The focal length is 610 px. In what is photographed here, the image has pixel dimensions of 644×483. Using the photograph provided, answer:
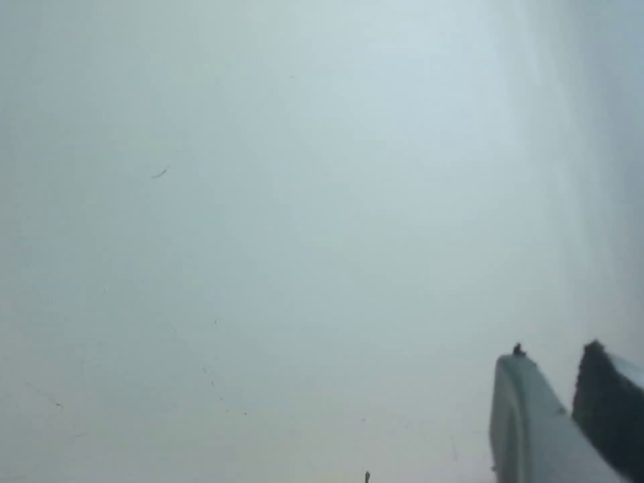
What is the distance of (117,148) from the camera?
699 millimetres

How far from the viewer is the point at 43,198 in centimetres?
69.5

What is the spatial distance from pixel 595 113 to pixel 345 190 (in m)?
0.319

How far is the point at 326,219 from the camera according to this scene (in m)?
0.726

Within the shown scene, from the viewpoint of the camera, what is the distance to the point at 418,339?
0.733m

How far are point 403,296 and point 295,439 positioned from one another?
21.7cm

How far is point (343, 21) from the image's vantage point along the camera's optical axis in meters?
0.722

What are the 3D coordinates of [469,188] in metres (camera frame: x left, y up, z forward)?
(-0.179, 0.064, 0.741)

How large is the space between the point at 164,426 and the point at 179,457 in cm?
4.2

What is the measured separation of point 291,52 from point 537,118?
0.307 m

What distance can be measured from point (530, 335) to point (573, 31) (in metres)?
0.371

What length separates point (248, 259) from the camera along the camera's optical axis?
2.365 feet

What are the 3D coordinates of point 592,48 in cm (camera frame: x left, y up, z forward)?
(-32.7, 23.4, 75.1)

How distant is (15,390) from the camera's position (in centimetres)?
69.9

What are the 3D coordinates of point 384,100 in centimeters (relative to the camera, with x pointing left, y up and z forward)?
(-7.4, 16.8, 73.2)

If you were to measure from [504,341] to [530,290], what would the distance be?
0.069 meters

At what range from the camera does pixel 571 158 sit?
75.1 centimetres

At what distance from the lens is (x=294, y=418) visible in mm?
733
